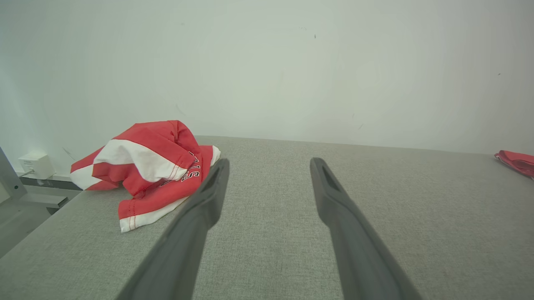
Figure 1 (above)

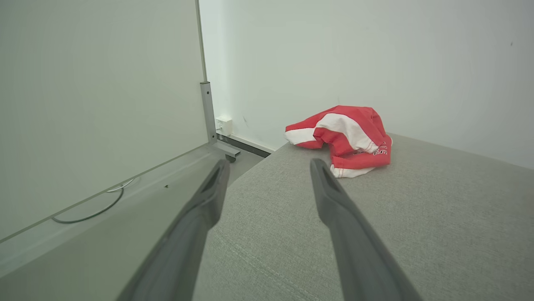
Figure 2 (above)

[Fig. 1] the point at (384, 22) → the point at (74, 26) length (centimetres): 86.8
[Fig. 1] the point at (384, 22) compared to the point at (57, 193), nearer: point at (384, 22)
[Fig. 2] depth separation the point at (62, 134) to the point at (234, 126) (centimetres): 51.5
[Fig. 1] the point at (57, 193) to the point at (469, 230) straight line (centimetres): 114.4
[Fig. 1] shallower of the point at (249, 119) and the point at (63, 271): point at (63, 271)
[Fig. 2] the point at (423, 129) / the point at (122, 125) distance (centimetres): 101.6
